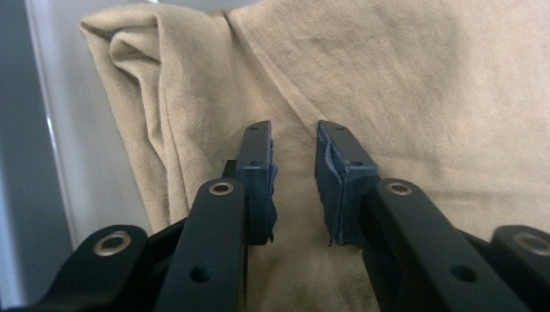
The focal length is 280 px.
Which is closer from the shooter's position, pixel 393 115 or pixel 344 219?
pixel 344 219

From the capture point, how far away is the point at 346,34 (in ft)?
0.42

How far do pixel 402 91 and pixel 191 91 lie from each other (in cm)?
9.2

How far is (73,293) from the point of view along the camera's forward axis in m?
0.05

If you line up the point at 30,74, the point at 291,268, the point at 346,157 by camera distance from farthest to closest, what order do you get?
the point at 30,74 → the point at 291,268 → the point at 346,157

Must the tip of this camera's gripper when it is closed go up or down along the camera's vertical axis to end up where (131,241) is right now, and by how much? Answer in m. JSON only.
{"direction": "down", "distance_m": 0.024}

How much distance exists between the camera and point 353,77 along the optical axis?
0.13 meters

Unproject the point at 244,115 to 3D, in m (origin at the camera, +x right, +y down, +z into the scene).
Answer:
(-0.015, -0.020, 0.135)

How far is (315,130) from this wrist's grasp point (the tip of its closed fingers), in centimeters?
2.6

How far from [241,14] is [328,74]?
0.162ft

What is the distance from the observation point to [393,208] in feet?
0.23

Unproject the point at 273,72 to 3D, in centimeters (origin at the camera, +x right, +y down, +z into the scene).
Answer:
(-0.1, -3.9, 13.1)

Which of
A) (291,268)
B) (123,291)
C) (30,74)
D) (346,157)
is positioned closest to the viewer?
(123,291)

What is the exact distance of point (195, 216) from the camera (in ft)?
0.22

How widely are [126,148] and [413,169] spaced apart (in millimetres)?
136

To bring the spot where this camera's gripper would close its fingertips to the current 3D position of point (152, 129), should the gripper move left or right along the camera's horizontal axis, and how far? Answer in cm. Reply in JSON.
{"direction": "left", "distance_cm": 5.9}

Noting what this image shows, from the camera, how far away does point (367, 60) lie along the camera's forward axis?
0.13 metres

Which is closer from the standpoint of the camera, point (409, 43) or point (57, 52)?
point (409, 43)

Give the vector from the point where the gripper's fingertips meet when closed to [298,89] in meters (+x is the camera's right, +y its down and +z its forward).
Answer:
(0.006, -0.026, 0.021)

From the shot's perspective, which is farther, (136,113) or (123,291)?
(136,113)

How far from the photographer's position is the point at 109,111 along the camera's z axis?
14.4 centimetres

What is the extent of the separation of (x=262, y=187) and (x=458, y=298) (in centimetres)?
5.3

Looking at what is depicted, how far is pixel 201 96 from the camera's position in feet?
0.38

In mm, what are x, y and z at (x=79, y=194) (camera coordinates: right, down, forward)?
(-101, 20, 144)

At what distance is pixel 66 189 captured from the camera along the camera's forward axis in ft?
0.48
